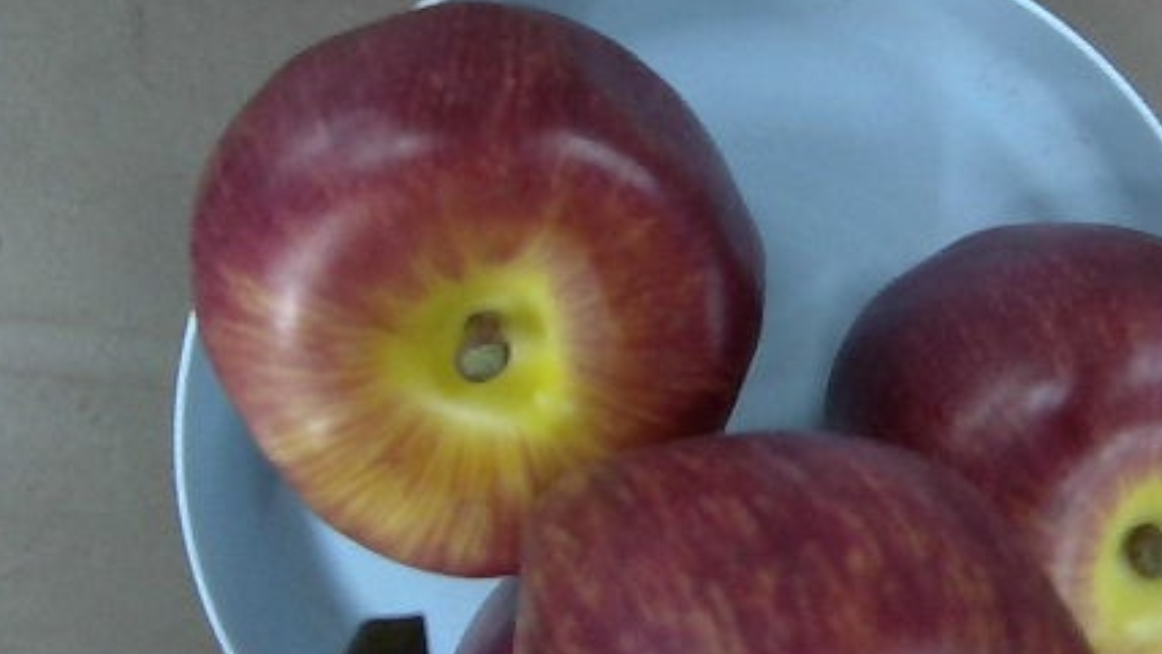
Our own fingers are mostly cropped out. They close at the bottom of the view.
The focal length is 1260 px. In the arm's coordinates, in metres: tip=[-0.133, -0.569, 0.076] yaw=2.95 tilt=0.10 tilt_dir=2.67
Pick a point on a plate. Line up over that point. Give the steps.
Plate: at (894, 80)
Going straight down, the gripper lands at: (736, 447)
Gap right in the picture ≈ 0.027 m
Gap up in the picture ≈ 0.068 m
Picture right, in the arm's axes = (cos(yaw), sin(yaw)) = (cos(2.95), sin(2.95)) = (-0.982, 0.190)
Picture up, in the arm's axes = (-sin(yaw), cos(yaw)) = (-0.190, -0.982)
Move = gap right × picture right + gap up × picture up = 0.027 × (-0.982, 0.190) + 0.068 × (-0.190, -0.982) = (-0.039, -0.062) m
Target = tip + move = (-0.133, -0.569) + (-0.039, -0.062) = (-0.172, -0.631) m
Length of the move = √((-0.039)² + (-0.062)²) = 0.073 m
Already lined up (within 0.02 m)? 0.073 ≥ 0.02, so no
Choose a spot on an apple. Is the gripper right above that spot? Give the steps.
Apple: at (813, 625)
Going straight down, the gripper lands at: (736, 447)
Gap right in the picture ≈ -0.006 m, ignoring height (the point only appears right of the landing spot because of the viewpoint)
Gap up in the picture ≈ 0.024 m, ignoring height (the point only appears below the landing spot because of the viewpoint)
Picture right, in the arm's axes = (cos(yaw), sin(yaw)) = (cos(2.95), sin(2.95)) = (-0.982, 0.190)
Picture up, in the arm's axes = (-sin(yaw), cos(yaw)) = (-0.190, -0.982)
Move = gap right × picture right + gap up × picture up = -0.006 × (-0.982, 0.190) + 0.024 × (-0.190, -0.982) = (0.001, -0.025) m
Target = tip + move = (-0.133, -0.569) + (0.001, -0.025) = (-0.132, -0.594) m
Length of the move = √(0.001² + (-0.025)²) = 0.025 m
Lined up (within 0.02 m)? 0.025 ≥ 0.02, so no
